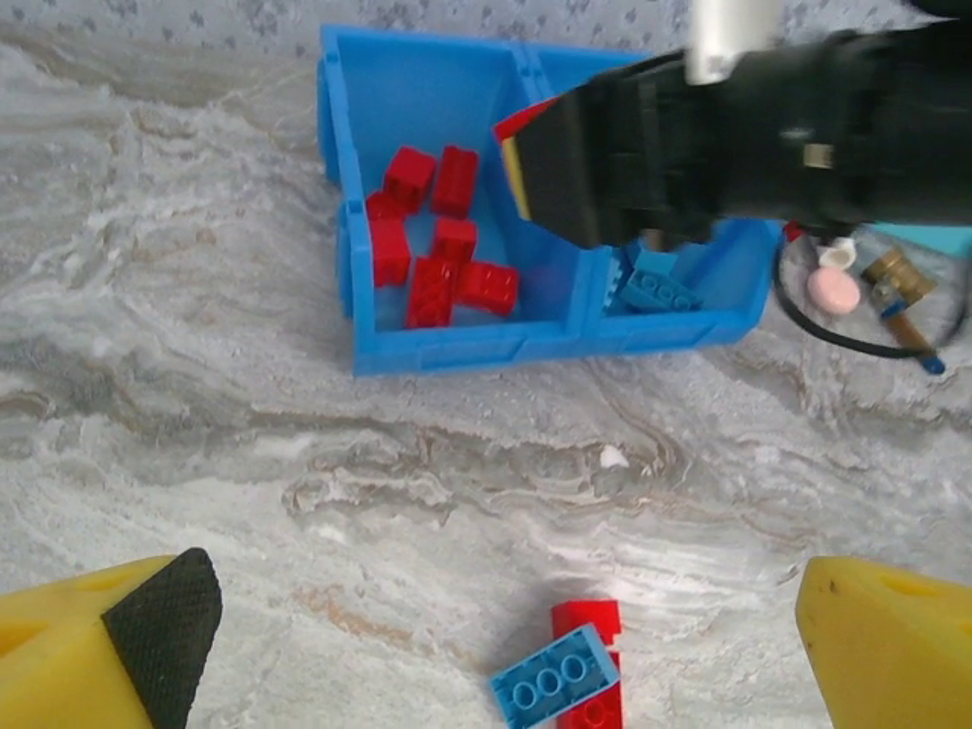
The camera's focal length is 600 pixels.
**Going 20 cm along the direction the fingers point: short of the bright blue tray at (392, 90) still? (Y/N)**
Y

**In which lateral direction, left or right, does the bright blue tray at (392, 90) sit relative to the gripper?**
Left

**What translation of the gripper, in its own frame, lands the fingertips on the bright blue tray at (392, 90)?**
Left 8.4 cm, up 6.6 cm, forward 43.7 cm

